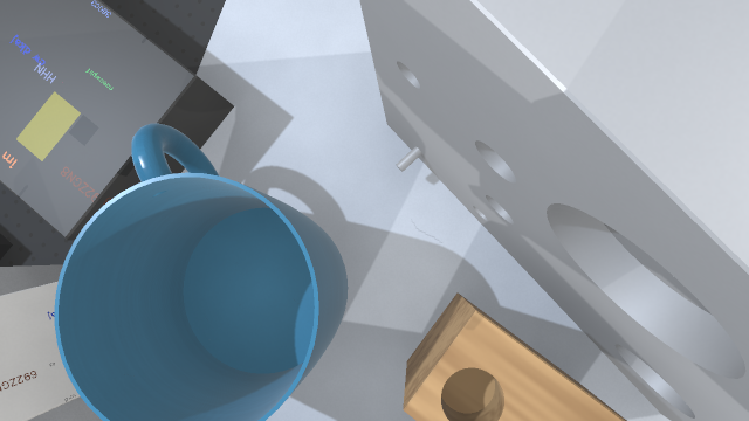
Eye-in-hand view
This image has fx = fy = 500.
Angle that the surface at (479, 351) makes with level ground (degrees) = 0 deg
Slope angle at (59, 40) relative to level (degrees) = 0 deg
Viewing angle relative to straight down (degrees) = 7 deg
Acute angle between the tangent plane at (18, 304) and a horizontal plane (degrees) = 61 deg
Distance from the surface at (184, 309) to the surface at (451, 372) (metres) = 0.131 meters
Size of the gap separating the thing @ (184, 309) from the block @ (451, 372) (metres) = 0.031 meters
